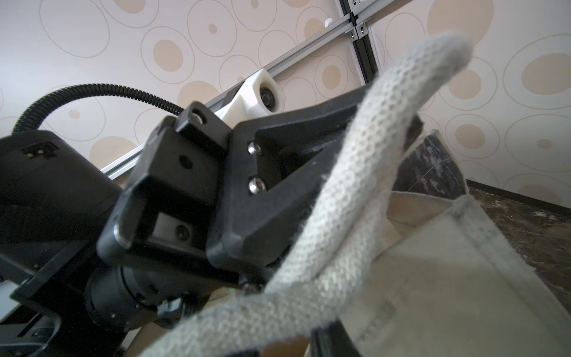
<question>Next: the point at 89,187 or the point at 203,166, which is closer to the camera?</question>
<answer>The point at 203,166.</answer>
<question>need distance the point at 249,223 to the point at 203,166</question>
<answer>3.8cm.</answer>
<question>The point at 52,330 — depth?</question>
<answer>11.0cm.</answer>
